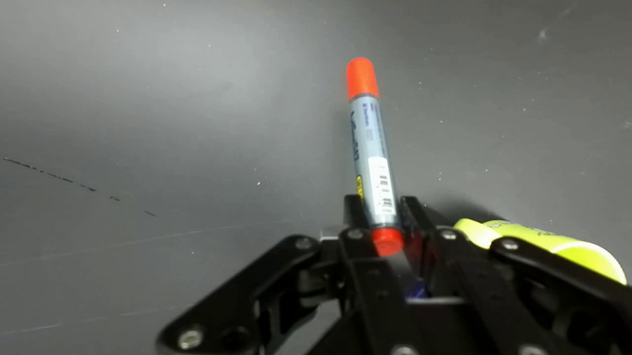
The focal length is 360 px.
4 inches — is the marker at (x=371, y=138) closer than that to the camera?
No
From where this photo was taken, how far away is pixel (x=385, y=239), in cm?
15.4 centimetres
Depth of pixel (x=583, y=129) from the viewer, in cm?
36.4 centimetres
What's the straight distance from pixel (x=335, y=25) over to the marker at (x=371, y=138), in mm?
186 millimetres
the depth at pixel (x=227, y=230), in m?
0.327 metres
